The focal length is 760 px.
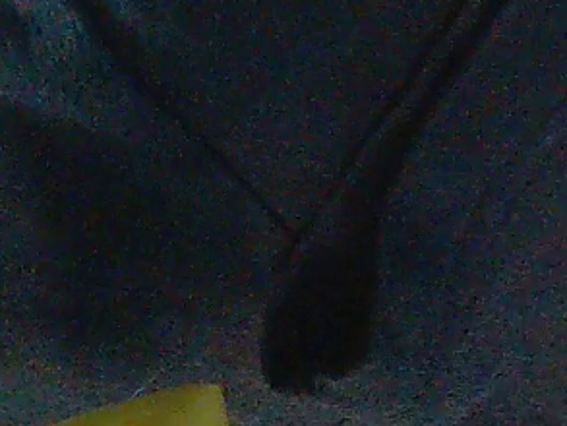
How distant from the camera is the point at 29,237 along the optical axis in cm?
9.6

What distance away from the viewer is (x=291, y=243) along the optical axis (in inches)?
4.10

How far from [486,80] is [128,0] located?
0.045 m

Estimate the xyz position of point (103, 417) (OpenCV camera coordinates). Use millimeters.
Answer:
(-19, 21, 85)

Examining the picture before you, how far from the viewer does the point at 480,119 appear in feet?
0.322

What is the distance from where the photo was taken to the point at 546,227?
4.41 inches

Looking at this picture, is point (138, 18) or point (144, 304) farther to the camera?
point (144, 304)

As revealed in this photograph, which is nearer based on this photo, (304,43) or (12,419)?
(304,43)

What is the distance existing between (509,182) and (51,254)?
61mm

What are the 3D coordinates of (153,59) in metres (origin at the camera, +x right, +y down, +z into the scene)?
(-0.014, -0.017, 0.086)

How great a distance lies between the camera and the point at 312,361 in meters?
0.112

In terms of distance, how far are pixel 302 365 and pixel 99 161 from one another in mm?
42

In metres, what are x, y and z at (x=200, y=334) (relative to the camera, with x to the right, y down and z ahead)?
(-0.011, 0.017, 0.111)

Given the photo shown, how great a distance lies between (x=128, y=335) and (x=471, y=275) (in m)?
0.050

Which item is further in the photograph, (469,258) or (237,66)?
(469,258)

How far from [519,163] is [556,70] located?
1.5 cm

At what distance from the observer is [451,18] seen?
8.9cm

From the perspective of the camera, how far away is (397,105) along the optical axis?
0.095m

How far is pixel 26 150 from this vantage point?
89mm

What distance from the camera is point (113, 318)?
10.6 centimetres
